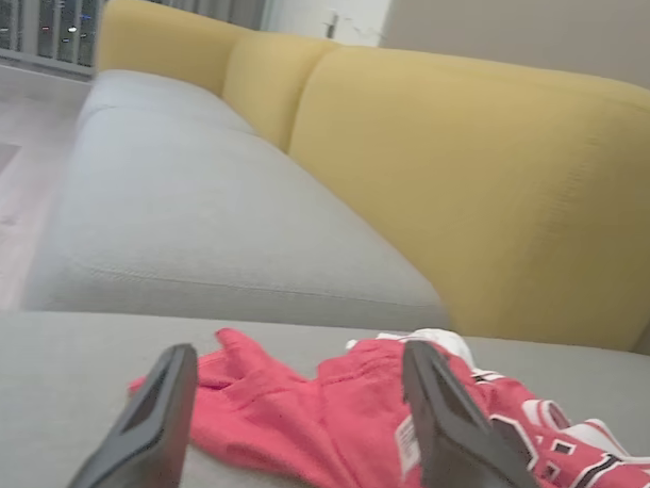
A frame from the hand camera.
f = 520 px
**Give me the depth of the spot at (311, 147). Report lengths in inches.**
54.8 in

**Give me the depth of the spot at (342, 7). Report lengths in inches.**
79.6 in

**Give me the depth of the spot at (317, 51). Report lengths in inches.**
61.7 in

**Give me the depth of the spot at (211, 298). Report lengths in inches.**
23.4 in

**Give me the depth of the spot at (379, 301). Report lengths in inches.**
27.7 in

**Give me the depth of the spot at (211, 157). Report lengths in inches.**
40.4 in

